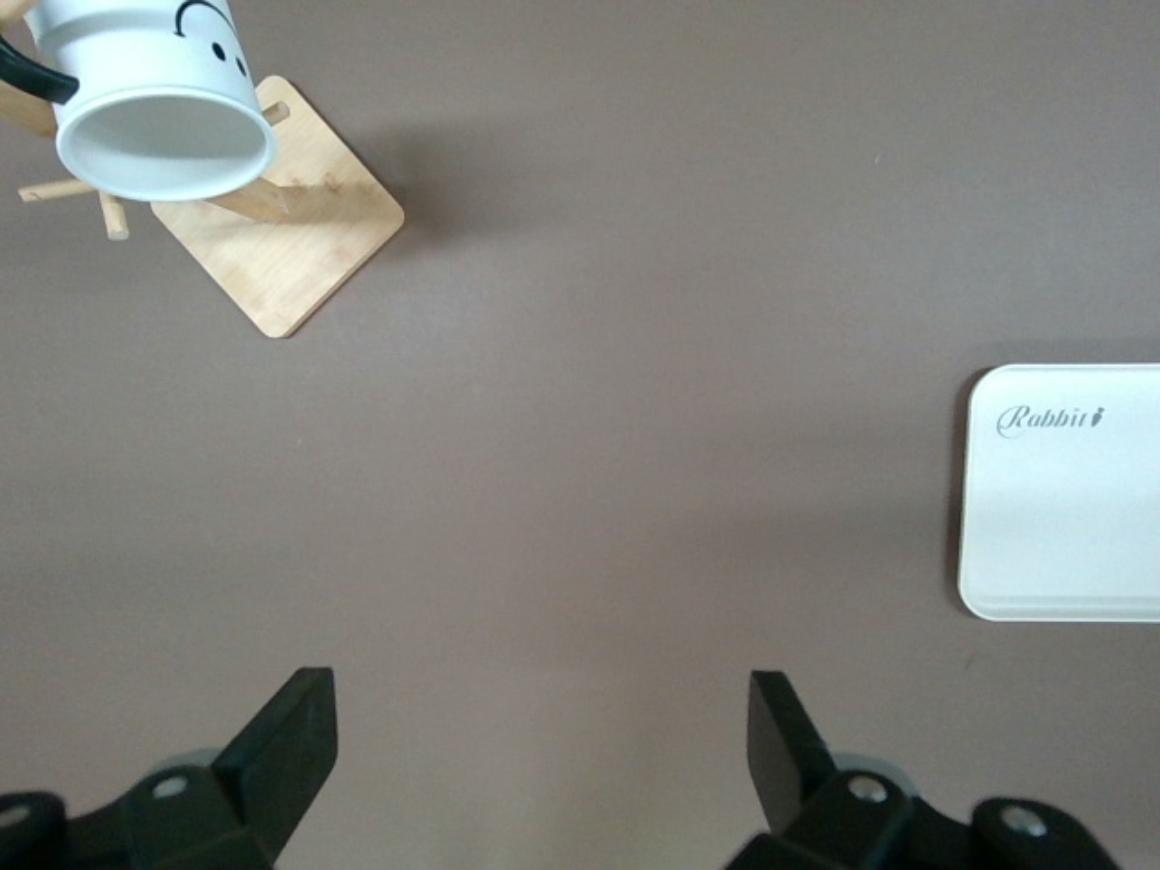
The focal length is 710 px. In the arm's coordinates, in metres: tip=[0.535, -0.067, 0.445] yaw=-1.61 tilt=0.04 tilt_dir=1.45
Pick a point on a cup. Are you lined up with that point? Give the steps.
Cup: at (147, 80)
Spot straight below the gripper: (597, 470)
Gap right in the image ≈ -0.182 m
Gap up in the image ≈ 0.211 m
Image right, in the arm's axes = (cos(yaw), sin(yaw)) = (cos(-1.61), sin(-1.61)) = (-0.039, -0.999)
Image up, in the arm's axes = (-sin(yaw), cos(yaw)) = (0.999, -0.039)
Move = gap right × image right + gap up × image up = -0.182 × (-0.039, -0.999) + 0.211 × (0.999, -0.039) = (0.218, 0.174) m
Target = tip + move = (0.535, -0.067) + (0.218, 0.174) = (0.753, 0.107) m
Length of the move = √(0.218² + 0.174²) = 0.279 m
Lined up (within 0.02 m)? 0.279 ≥ 0.02, so no
